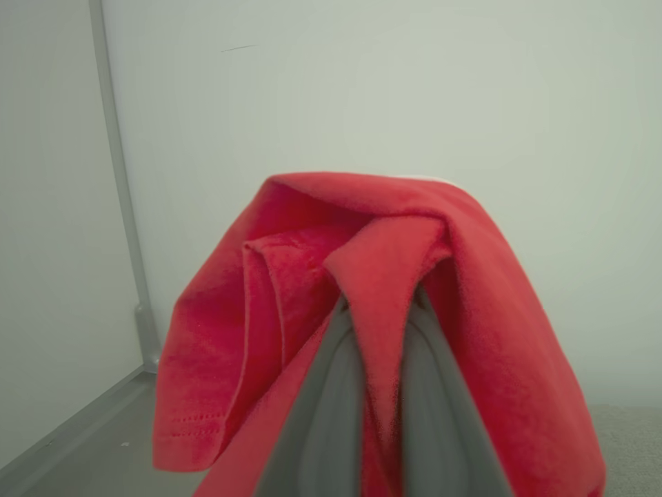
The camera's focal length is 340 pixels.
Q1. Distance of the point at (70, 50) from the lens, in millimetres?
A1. 772 mm

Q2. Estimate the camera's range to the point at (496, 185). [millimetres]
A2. 577 mm

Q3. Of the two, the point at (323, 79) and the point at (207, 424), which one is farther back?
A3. the point at (323, 79)

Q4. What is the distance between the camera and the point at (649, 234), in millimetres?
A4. 502 mm

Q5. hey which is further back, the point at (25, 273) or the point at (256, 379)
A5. the point at (25, 273)

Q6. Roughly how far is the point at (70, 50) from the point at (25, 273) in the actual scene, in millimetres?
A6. 468 mm

